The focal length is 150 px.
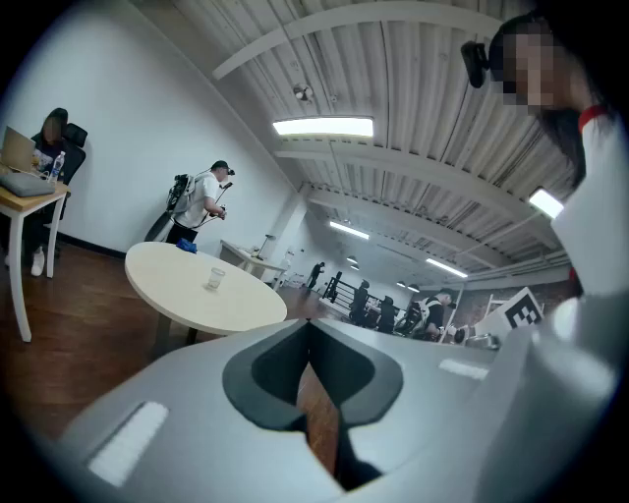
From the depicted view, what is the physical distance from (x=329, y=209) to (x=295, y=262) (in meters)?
1.866

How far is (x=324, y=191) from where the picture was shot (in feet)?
10.617

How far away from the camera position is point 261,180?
2341 millimetres

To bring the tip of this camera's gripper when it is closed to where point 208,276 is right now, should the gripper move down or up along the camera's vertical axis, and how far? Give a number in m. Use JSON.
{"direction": "down", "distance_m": 0.081}

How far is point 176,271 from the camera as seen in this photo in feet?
1.628

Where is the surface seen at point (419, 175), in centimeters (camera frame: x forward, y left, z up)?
(131.3, -120.5, 82.5)

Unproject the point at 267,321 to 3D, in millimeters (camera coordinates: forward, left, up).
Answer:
(557, 171, -294)

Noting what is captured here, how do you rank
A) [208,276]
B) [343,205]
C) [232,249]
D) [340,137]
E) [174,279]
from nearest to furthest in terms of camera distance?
1. [174,279]
2. [208,276]
3. [340,137]
4. [232,249]
5. [343,205]

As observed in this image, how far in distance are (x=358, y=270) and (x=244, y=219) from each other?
143.88 inches

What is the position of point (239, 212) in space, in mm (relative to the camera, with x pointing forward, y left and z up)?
(2235, 1144, 606)

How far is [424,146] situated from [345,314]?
409.4 cm

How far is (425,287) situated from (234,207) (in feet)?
17.152

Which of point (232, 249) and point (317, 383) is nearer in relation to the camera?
point (317, 383)

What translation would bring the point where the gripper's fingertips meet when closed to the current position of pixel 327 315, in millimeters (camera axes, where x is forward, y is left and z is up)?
(3148, -408, -1484)

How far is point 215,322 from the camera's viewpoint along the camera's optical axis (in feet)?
1.221

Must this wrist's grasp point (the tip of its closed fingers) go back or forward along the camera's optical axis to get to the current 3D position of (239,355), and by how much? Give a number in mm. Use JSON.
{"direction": "back", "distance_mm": 62}

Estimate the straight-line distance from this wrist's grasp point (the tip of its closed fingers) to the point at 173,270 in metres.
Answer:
0.688

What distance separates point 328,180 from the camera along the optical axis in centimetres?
277.8

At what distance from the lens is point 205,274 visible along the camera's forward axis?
66.1 cm

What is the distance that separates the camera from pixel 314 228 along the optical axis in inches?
182.35

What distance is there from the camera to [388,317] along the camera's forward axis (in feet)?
7.655

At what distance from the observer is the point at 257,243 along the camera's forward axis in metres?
2.867

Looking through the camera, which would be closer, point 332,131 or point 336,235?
point 332,131

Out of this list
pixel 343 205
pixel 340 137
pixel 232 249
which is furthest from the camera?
pixel 343 205

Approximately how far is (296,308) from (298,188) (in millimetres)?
2583

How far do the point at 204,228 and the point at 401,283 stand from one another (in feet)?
16.155
